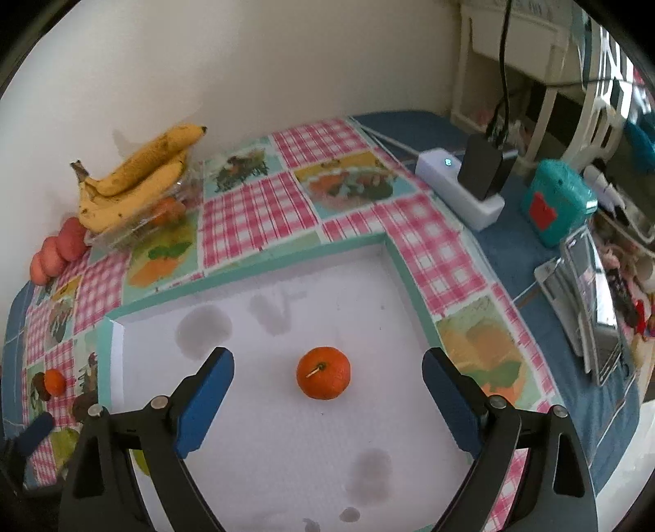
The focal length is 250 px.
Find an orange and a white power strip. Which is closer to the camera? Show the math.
Orange: at (323, 379), depth ≈ 14.6 cm
White power strip: at (458, 186), depth ≈ 23.1 cm
Compare the depths: 14.6 < 23.1
Closer: orange
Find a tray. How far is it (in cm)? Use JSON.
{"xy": [286, 442], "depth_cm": 15.2}
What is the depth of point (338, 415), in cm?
15.9
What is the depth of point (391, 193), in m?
0.252
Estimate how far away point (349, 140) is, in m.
0.329
